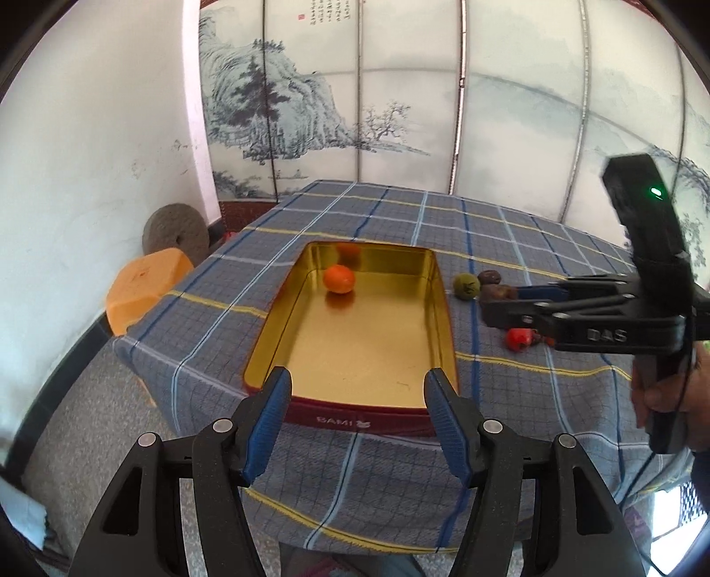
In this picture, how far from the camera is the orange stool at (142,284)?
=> Roughly 0.651 m.
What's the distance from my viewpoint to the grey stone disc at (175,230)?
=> Roughly 1.302 m.
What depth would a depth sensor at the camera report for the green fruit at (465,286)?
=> Roughly 0.337 m.
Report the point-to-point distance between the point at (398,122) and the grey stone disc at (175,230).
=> Roughly 1.324 m.
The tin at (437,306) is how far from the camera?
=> Roughly 0.306 m.
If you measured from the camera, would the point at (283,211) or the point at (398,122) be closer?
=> The point at (283,211).
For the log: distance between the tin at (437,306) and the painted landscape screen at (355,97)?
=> Roughly 1.168 m.
